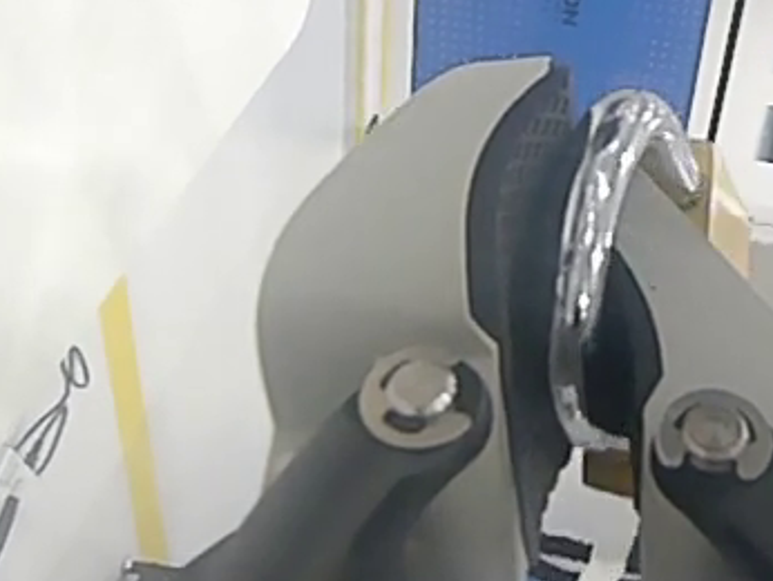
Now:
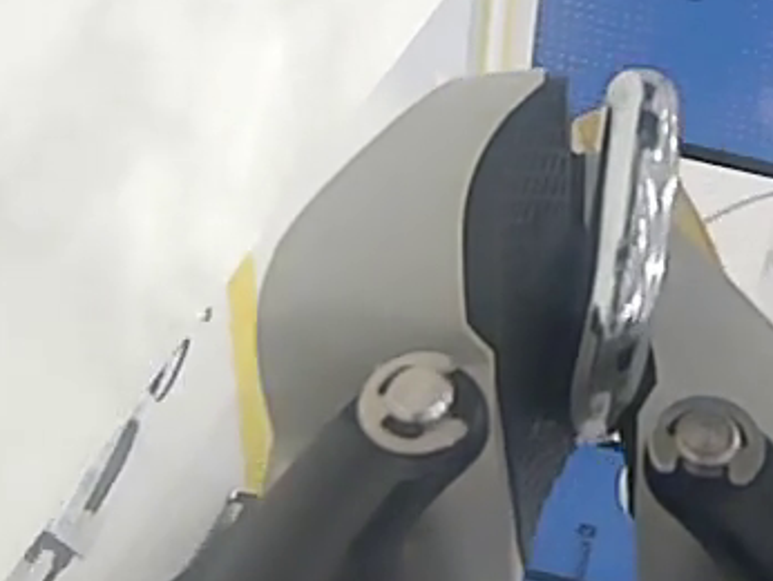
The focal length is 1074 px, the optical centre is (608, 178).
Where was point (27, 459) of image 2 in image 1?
out of view
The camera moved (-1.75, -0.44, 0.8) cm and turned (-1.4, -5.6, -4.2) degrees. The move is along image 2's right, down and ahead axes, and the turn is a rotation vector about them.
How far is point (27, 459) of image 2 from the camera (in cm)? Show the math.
In image 1: out of view, so can't triangulate
Depth by eye: about 31.9 cm
